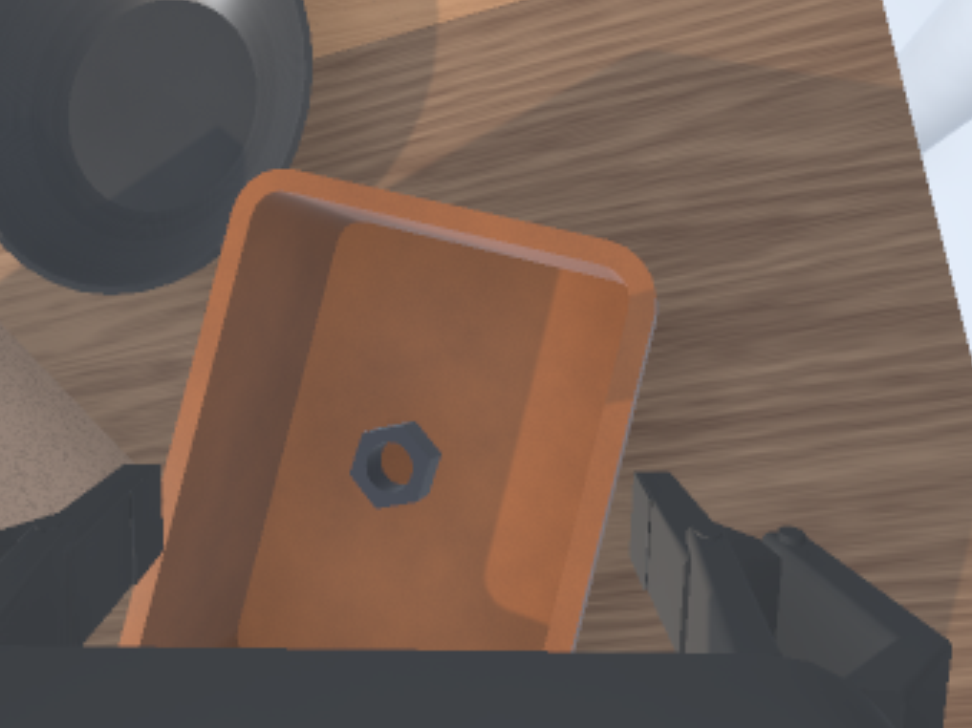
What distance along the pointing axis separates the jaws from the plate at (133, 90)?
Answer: Approx. 15.3 cm.
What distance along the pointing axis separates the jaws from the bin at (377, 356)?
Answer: Approx. 10.3 cm.
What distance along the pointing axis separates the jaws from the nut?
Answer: Approx. 8.6 cm.
